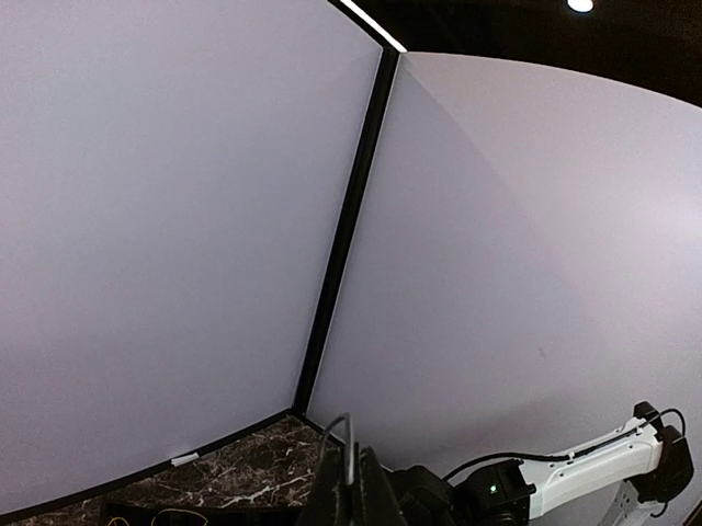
Camera-to-pixel <329, 480> range, in m? No need to be exact. -> 0.07 metres
how about pixel <251, 438>, is it farther than 0.46 metres from the camera -> yes
In this image, which is closer: pixel <375, 123> or pixel <59, 481>? -> pixel <59, 481>
Taking pixel <83, 39> as the closer one, how much farther is pixel <667, 297>, in m? No need to be exact. -> 0.17 metres
How far apart, point to point, are pixel <59, 481> and pixel <83, 39>, in m? No need to be exact. -> 0.68 metres
Give the depth of pixel <34, 233> relative to the camera. Use m. No need to be exact. -> 0.36 metres
